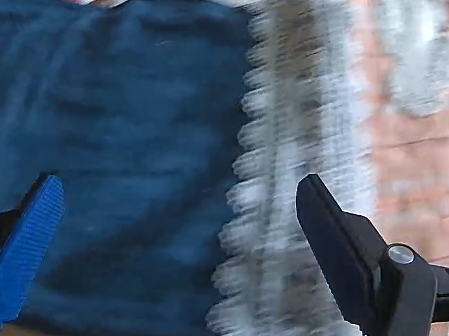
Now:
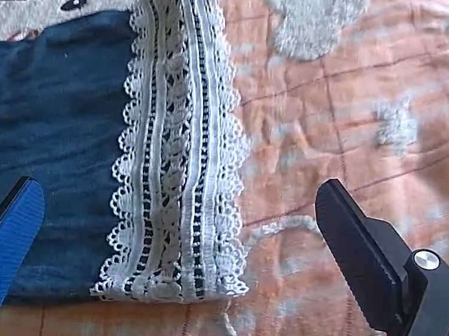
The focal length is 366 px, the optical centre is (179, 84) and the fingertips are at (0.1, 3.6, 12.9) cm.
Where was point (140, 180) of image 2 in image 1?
[262, 213]
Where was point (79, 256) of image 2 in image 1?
[179, 294]
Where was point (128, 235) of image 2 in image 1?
[245, 274]
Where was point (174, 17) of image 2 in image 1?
[306, 36]
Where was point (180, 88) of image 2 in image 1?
[313, 121]
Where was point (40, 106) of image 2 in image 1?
[128, 99]
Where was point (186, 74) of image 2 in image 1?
[321, 107]
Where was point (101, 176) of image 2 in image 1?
[206, 201]
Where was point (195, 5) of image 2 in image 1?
[329, 30]
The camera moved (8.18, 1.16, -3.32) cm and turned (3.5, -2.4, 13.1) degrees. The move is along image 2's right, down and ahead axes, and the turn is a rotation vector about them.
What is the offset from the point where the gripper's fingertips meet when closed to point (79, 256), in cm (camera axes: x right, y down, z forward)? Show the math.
Match in image 1: (179, 294)
Lens distortion: too large to triangulate
Estimated depth ≈ 16.5 cm
Right of the camera ≈ -5.0 cm
Down from the camera ≈ 8.6 cm
From the fingertips = (right, down, depth) - fingertips = (-5.0, 8.6, 16.5) - (0.1, 3.6, 12.9) = (-5.1, 5.0, 3.6) cm
If I closed now, would that point be between the fingertips? no
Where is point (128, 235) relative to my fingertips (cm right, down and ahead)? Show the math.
Match in image 1: (245, 274)
Lens distortion: too large to triangulate
Estimated depth ≈ 16.7 cm
Right of the camera ≈ -2.5 cm
Down from the camera ≈ 7.4 cm
From the fingertips = (right, down, depth) - fingertips = (-2.5, 7.4, 16.7) - (0.1, 3.6, 12.9) = (-2.6, 3.8, 3.8) cm
If I closed now, would that point be between the fingertips? no
